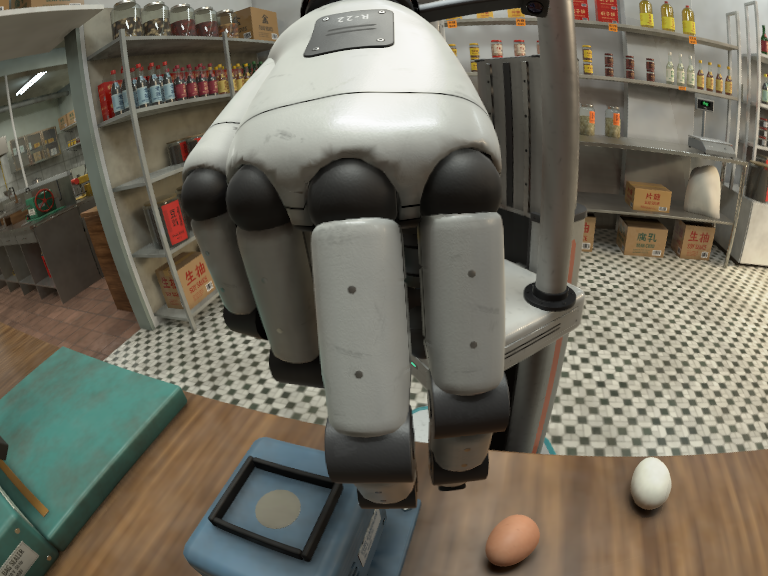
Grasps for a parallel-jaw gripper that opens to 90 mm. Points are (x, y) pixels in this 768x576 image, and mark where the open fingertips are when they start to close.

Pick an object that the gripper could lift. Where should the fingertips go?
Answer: [[612, 501], [672, 475]]

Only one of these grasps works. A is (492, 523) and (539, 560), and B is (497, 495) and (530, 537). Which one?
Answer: A

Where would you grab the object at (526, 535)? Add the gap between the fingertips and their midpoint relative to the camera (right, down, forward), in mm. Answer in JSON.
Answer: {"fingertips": [[485, 521], [540, 568]], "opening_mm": 73, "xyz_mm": [118, 235, 291]}

